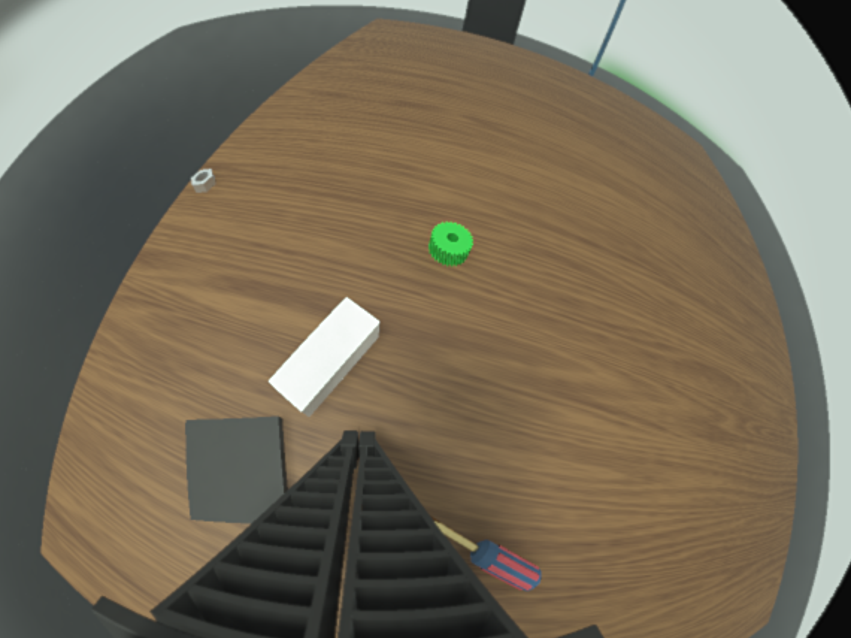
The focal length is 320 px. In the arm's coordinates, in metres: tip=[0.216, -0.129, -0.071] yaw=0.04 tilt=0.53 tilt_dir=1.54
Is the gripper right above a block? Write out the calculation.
Block: pixel (326, 356)
Going straight down, the gripper lands at: (360, 442)
Error right in the picture: about -0.016 m
Error up in the picture: about 0.042 m
Picture right, in the arm's axes = (cos(yaw), sin(yaw)) = (cos(0.04), sin(0.04)) = (0.999, 0.040)
Picture up, in the arm's axes = (-sin(yaw), cos(yaw)) = (-0.040, 0.999)
Move = error right * picture right + error up * picture up = -0.016 * (0.999, 0.040) + 0.042 * (-0.040, 0.999) = (-0.018, 0.041) m
New position = tip + move = (0.216, -0.129) + (-0.018, 0.041) = (0.198, -0.088) m
Distance to move = sqrt((-0.018)^2 + 0.041^2) = 0.045 m
Lined up (within 0.02 m)? 0.045 >= 0.02, so no
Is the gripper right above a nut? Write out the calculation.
Nut: pixel (205, 184)
Going straight down, the gripper lands at: (360, 442)
Error right in the picture: about -0.135 m
Error up in the picture: about 0.193 m
Picture right, in the arm's axes = (cos(yaw), sin(yaw)) = (cos(0.04), sin(0.04)) = (0.999, 0.040)
Picture up, in the arm's axes = (-sin(yaw), cos(yaw)) = (-0.040, 0.999)
Move = error right * picture right + error up * picture up = -0.135 * (0.999, 0.040) + 0.193 * (-0.040, 0.999) = (-0.143, 0.187) m
New position = tip + move = (0.216, -0.129) + (-0.143, 0.187) = (0.073, 0.058) m
Distance to move = sqrt((-0.143)^2 + 0.187^2) = 0.235 m
Lined up (within 0.02 m)? 0.235 >= 0.02, so no
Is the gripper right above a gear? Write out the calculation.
Gear: pixel (450, 250)
Going straight down, the gripper lands at: (360, 442)
Error right in the picture: about 0.055 m
Error up in the picture: about 0.114 m
Picture right, in the arm's axes = (cos(yaw), sin(yaw)) = (cos(0.04), sin(0.04)) = (0.999, 0.040)
Picture up, in the arm's axes = (-sin(yaw), cos(yaw)) = (-0.040, 0.999)
Move = error right * picture right + error up * picture up = 0.055 * (0.999, 0.040) + 0.114 * (-0.040, 0.999) = (0.050, 0.116) m
New position = tip + move = (0.216, -0.129) + (0.050, 0.116) = (0.266, -0.013) m
Distance to move = sqrt(0.050^2 + 0.116^2) = 0.126 m
Lined up (within 0.02 m)? 0.126 >= 0.02, so no
